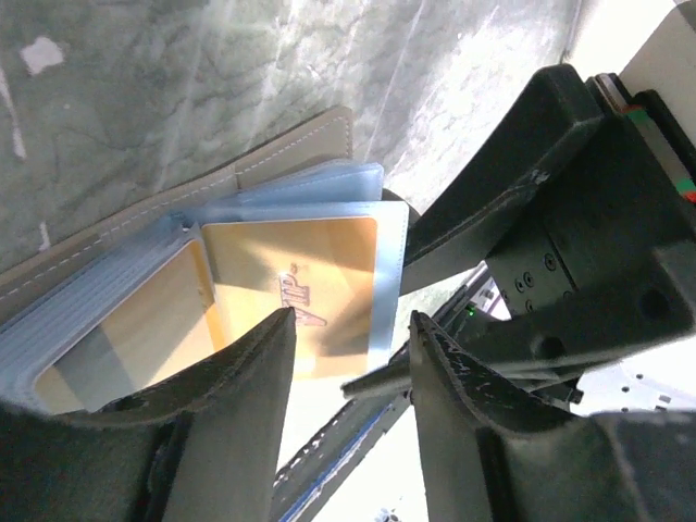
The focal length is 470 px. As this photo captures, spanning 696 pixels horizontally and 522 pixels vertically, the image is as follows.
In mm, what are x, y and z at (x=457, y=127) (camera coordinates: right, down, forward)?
(69, -84, 293)

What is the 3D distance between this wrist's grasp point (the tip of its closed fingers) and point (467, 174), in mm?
60

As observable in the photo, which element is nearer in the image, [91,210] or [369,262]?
[91,210]

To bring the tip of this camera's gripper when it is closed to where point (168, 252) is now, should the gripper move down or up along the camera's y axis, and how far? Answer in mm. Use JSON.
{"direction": "up", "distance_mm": 21}

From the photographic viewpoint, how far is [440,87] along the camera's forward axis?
25.2cm

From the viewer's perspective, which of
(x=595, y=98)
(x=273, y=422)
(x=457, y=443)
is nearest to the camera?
(x=457, y=443)

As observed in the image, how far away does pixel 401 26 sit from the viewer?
19.6 centimetres

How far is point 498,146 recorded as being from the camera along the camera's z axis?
0.461ft

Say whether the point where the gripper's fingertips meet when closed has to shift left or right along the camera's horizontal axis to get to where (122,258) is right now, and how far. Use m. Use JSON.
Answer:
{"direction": "left", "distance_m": 0.061}

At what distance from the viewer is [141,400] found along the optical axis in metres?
0.079

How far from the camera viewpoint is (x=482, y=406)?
75 millimetres

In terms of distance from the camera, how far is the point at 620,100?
0.415ft

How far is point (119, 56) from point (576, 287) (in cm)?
14.6

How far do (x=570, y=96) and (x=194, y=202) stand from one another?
0.366ft

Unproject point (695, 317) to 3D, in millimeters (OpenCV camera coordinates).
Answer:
(77, 12, 99)

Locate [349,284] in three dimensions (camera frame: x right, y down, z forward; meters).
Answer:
(0.001, 0.008, 0.163)

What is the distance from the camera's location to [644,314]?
110 millimetres

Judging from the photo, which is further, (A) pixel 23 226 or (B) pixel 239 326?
(B) pixel 239 326

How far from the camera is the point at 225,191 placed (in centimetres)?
15.5

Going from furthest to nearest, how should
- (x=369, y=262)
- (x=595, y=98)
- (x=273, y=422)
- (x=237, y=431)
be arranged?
(x=369, y=262), (x=595, y=98), (x=273, y=422), (x=237, y=431)

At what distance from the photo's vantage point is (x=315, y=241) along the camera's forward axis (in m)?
0.150

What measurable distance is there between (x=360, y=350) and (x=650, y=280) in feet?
0.350

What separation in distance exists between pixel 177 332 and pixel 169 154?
51 mm

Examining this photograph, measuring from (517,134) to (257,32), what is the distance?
0.267 ft

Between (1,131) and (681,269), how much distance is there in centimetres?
15.0

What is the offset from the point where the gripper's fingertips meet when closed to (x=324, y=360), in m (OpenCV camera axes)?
(-0.010, 0.021, 0.038)

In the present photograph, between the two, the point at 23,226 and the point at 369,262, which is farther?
the point at 369,262
